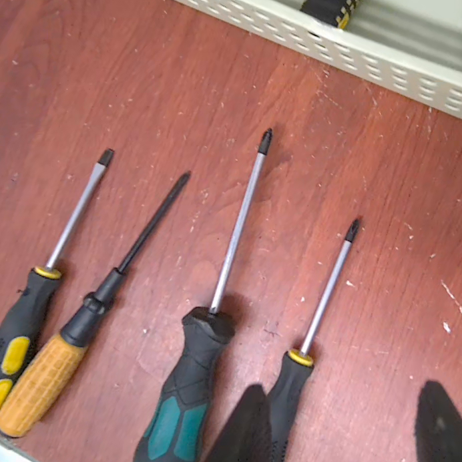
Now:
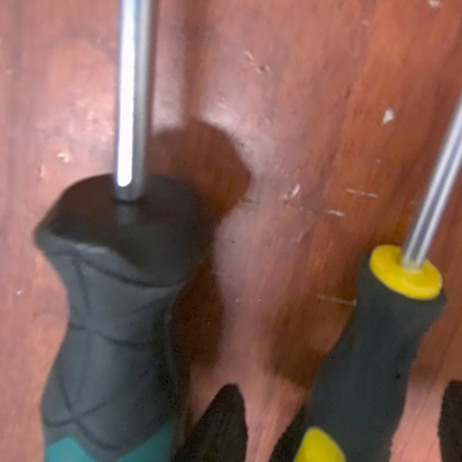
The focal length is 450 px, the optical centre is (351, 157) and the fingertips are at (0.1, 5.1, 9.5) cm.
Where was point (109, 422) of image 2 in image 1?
[188, 393]
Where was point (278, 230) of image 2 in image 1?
[259, 341]
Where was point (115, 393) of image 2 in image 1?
[193, 382]
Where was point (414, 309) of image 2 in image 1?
[302, 368]
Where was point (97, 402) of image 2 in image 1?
[186, 384]
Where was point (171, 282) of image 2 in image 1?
[222, 342]
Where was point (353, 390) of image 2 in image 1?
[274, 401]
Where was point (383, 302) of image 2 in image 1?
[291, 365]
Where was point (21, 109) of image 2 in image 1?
[179, 282]
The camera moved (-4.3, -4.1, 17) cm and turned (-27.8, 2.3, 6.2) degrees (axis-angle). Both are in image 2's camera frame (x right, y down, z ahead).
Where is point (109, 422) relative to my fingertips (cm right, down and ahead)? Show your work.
In image 1: (188, 393)
Lens distortion: small
With the camera's turn undone = (188, 393) rotated by (27.8, -2.3, -6.2) degrees = (201, 173)
Parallax in y = 173 - 422 = -249 px
Pixels from centre = 173 - 157 = 16 px
Depth = (focal length * move down - pixels from centre * move ahead) / parallax = (450 * (-4.1) - 16 * 17) / (-249) = (-1845 - 272) / (-249) = -2117 / (-249) = 8.5 cm
Right of the camera ~ -4.6 cm
Down from the camera ~ 4.7 cm
From the fingertips = (right, down, depth) - fingertips = (-4.6, 4.7, 8.5) - (0.1, 5.1, 9.5) = (-4.7, -0.4, -1.0) cm
Between the fingers? maybe
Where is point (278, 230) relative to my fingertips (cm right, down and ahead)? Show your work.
In image 1: (259, 341)
Lens distortion: small, but non-square pixels can throw off triangulation
Depth by eye ~ 9.4 cm
Right of the camera = (x - centre x) * depth / focal length = (278 - 351) * 9.4 / 450 = -1.5 cm
Down from the camera = (y - centre y) * depth / focal length = (230 - 157) * 9.4 / 450 = 1.5 cm
From the fingertips = (right, down, depth) - fingertips = (-1.5, 1.5, 9.4) - (0.1, 5.1, 9.5) = (-1.6, -3.6, -0.1) cm
Between the fingers? no
